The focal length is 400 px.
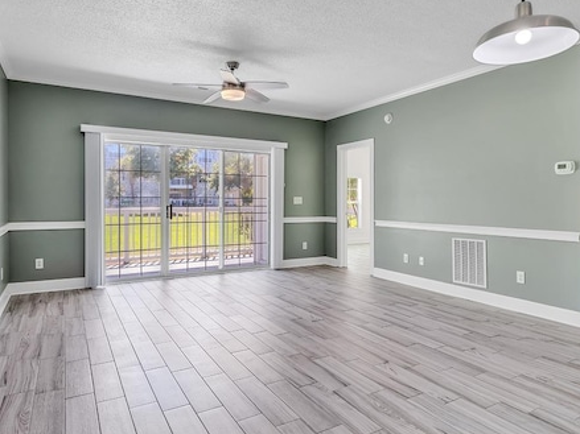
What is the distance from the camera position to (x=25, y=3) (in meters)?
3.09

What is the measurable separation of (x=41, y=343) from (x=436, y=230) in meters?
4.47

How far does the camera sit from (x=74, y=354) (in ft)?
10.5

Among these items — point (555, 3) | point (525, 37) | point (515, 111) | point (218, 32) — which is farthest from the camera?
point (515, 111)

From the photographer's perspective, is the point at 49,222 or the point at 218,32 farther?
the point at 49,222

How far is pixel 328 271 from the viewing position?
6.81 m

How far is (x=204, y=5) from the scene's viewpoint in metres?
3.10

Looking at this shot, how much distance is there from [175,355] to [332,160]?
16.2ft

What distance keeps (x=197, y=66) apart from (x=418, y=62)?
8.14 feet

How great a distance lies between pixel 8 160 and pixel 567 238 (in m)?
6.35

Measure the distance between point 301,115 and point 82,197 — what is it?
3780mm

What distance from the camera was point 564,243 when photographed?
12.7ft

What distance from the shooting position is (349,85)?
209 inches

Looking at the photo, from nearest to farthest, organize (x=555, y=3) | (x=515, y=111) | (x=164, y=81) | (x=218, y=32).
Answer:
(x=555, y=3) → (x=218, y=32) → (x=515, y=111) → (x=164, y=81)

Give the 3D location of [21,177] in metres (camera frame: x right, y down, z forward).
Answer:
(-3.41, -0.51, 5.15)

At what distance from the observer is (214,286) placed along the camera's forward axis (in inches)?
217

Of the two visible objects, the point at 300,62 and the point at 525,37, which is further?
the point at 300,62

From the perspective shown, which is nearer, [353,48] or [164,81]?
[353,48]

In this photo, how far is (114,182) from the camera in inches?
224

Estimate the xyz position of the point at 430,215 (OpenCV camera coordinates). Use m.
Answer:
(1.87, -0.02, 5.36)

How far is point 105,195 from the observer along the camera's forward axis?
18.5 ft

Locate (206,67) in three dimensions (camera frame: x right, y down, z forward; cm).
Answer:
(-96, -172, 459)

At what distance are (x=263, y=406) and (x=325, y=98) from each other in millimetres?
4744
